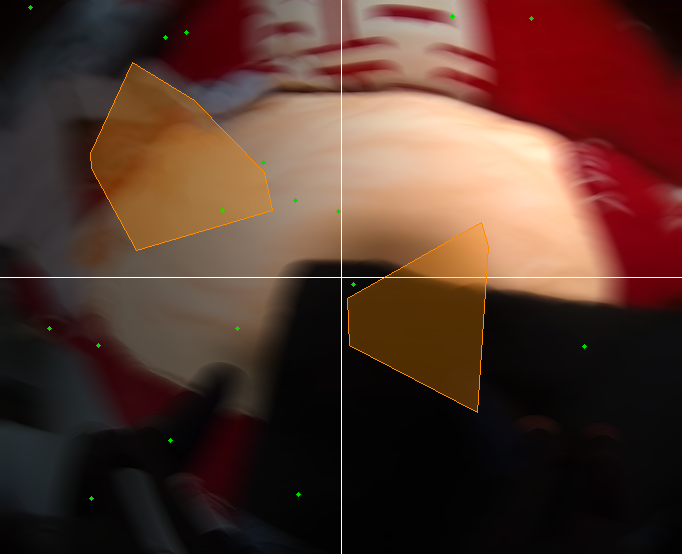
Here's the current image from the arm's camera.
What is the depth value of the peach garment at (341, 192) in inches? about 7.7 inches
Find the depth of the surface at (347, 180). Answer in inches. about 7.9 inches
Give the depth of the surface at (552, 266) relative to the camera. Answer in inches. about 5.3 inches
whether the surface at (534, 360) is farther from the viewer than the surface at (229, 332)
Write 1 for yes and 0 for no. 0
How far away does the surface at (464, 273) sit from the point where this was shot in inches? about 6.0 inches
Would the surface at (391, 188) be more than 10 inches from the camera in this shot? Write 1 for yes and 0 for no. 0
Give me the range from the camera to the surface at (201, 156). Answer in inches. about 10.2 inches
